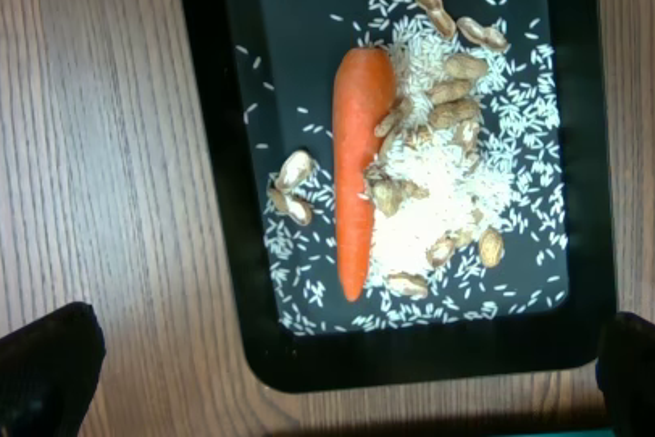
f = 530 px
Query: how far forward must the claw go to be level with the carrot located at x=367, y=79
Report lengths in inches.
Result: 6.8
Query: Give the fingertip-relative position of the black tray located at x=546, y=341, gripper frame. Report lengths in inches.
Result: 4.3 to the right; 6.0 down; 5.6 forward
